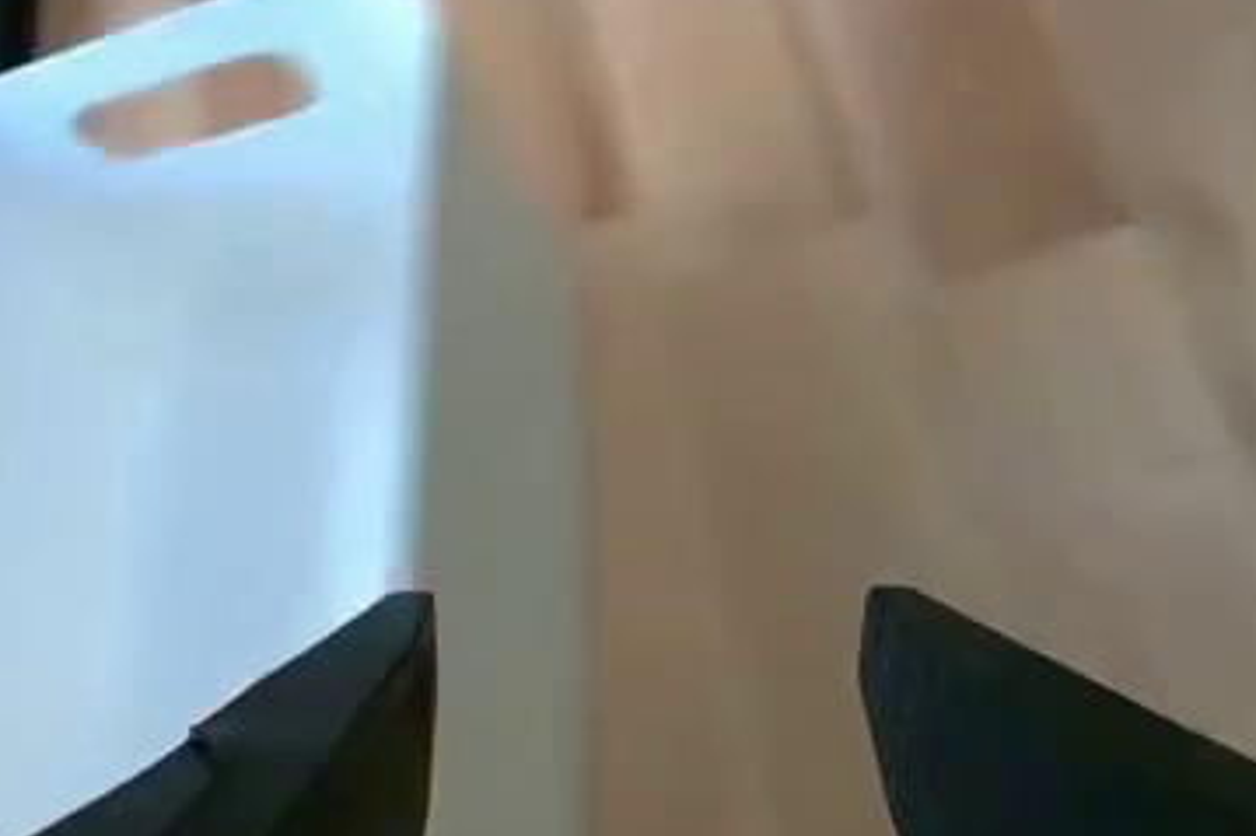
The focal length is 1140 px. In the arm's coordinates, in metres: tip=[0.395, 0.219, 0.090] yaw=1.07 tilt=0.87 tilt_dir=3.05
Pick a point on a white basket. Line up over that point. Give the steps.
White basket: pixel (134, 411)
Spot straight below the gripper: (876, 783)
Gap right in the image: about -0.177 m
Gap up in the image: about 0.104 m
Image right, in the arm's axes = (cos(yaw), sin(yaw)) = (cos(1.07), sin(1.07)) = (0.480, 0.877)
Image up, in the arm's axes = (-sin(yaw), cos(yaw)) = (-0.877, 0.480)
Move = gap right * image right + gap up * image up = -0.177 * (0.480, 0.877) + 0.104 * (-0.877, 0.480) = (-0.176, -0.105) m
Goal = tip + move = (0.395, 0.219) + (-0.176, -0.105) = (0.219, 0.114) m
Length of the move = sqrt((-0.176)^2 + (-0.105)^2) = 0.205 m
Lined up to begin with (within 0.02 m)? 0.205 >= 0.02, so no
